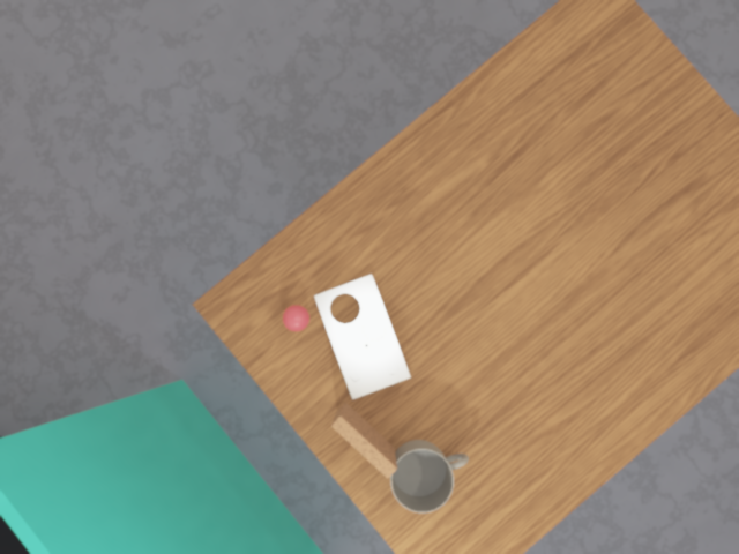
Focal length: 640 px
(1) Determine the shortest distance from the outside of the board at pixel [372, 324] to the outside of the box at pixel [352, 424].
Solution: 1.2 centimetres
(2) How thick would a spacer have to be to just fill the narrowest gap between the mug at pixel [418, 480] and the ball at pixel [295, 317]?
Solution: 24.5 centimetres
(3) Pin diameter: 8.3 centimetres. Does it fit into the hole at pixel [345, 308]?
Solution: no
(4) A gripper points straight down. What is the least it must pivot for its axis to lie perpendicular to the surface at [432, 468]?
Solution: 0 degrees
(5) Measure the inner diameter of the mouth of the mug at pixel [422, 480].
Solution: 9.1 centimetres
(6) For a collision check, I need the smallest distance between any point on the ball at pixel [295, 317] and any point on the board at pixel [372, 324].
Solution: 1.9 centimetres
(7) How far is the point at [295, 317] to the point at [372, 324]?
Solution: 12.8 centimetres
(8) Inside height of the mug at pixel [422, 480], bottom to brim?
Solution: 7.7 centimetres
